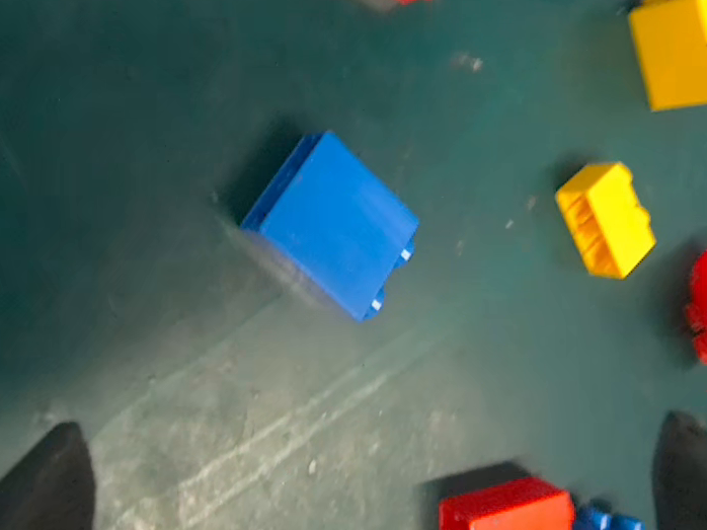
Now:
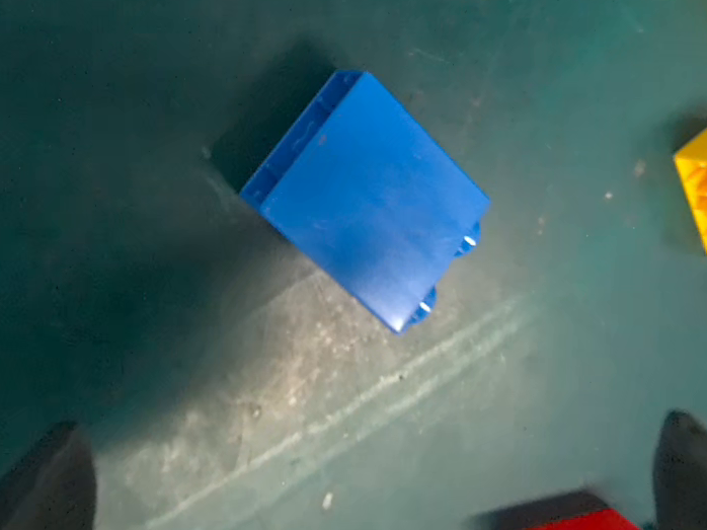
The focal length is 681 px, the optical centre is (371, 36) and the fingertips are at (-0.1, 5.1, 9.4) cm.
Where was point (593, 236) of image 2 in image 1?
[499, 255]
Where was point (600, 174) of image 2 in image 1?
[501, 208]
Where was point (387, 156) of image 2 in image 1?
[345, 193]
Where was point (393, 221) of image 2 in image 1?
[352, 239]
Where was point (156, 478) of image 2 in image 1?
[185, 447]
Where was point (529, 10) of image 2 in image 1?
[439, 88]
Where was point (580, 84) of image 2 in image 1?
[481, 141]
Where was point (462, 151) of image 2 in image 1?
[398, 189]
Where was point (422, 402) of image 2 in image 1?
[381, 389]
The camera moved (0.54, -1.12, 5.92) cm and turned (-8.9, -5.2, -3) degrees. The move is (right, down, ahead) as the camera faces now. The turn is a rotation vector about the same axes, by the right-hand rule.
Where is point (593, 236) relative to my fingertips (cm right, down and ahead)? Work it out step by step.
Match in image 1: (499, 255)
Lens distortion: small
With the camera's turn undone = (499, 255) rotated by (8.9, 5.2, 3) degrees = (549, 154)
Disparity in y = 154 − 236 = -82 px
Pixels from centre = 154 − 36 = 118 px
Depth = (focal length × move down − pixels from centre × move ahead) / disparity = (681 × (-1.12) − 118 × 5.92) / (-82) = (-762.72 − 698.56) / (-82) = -1461.28 / (-82) = 17.8 cm
Right of the camera ≈ 5.8 cm
Down from the camera ≈ 4.9 cm
Offset = (right, down, depth) − fingertips = (5.8, 4.9, 17.8) − (-0.1, 5.1, 9.4) = (5.9, -0.2, 8.4) cm
Between the fingers? no
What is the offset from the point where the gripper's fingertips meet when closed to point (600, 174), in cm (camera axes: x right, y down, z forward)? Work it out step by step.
Match in image 1: (501, 208)
Lens distortion: small, but non-square pixels can throw off triangulation
Depth ≈ 17.0 cm
Right of the camera ≈ 5.7 cm
Down from the camera ≈ 3.2 cm
Offset = (right, down, depth) − fingertips = (5.7, 3.2, 17.0) − (-0.1, 5.1, 9.4) = (5.8, -1.9, 7.6) cm
Between the fingers? no
